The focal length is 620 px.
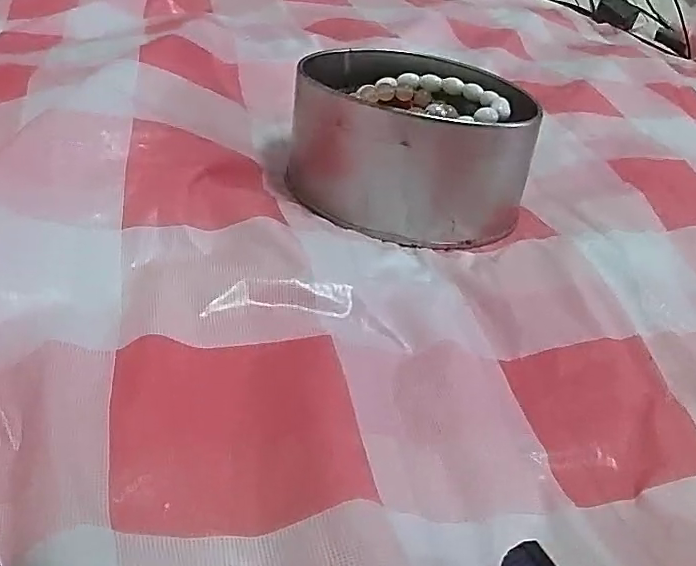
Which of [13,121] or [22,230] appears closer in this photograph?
[22,230]

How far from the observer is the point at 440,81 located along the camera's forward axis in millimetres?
261

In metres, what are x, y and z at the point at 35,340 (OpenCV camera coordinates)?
(-0.077, 0.013, 0.139)

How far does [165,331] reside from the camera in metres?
0.149

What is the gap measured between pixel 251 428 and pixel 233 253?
0.067 meters

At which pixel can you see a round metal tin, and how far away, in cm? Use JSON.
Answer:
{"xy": [413, 160], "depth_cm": 20.7}

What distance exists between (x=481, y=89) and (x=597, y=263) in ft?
0.289

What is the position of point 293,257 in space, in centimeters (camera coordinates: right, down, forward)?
(-1.6, -0.8, 18.8)

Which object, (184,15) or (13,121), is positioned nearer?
(13,121)

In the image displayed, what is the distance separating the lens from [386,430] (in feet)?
0.460

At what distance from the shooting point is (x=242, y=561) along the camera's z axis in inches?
4.13

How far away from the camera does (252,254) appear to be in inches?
7.24

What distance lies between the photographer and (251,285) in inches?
6.75

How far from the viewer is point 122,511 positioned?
10.8 centimetres

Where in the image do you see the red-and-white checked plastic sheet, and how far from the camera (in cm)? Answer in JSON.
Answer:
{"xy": [232, 447], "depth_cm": 12.5}

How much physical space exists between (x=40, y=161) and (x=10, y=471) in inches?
4.65

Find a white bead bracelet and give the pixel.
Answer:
(440, 87)

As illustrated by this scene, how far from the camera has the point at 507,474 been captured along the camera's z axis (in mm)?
142

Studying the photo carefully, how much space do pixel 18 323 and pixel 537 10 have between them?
1.822 ft
